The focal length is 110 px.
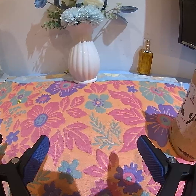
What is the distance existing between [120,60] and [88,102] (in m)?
0.24

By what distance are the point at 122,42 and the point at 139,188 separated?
41.0 centimetres

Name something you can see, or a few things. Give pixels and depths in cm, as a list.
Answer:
- amber bottle (145,61): 37.1 cm

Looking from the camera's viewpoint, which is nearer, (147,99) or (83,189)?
(83,189)

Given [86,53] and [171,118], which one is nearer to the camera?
[171,118]

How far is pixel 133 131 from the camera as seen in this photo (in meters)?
0.18

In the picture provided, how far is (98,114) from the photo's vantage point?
0.720 ft

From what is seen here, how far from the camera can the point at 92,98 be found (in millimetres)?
262

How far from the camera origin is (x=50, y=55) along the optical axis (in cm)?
39.0

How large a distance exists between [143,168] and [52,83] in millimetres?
318

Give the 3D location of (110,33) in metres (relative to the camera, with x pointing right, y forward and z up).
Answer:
(0.044, 0.347, 0.226)

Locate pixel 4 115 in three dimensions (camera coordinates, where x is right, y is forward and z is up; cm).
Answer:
(-22.7, 20.5, -3.9)

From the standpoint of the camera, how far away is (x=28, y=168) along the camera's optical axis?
0.190 feet

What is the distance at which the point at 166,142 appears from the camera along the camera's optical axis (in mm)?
158

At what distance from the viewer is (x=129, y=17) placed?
0.31 meters

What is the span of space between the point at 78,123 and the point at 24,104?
6.21 inches

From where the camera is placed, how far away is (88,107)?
0.775 ft

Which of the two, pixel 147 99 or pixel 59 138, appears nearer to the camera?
pixel 59 138
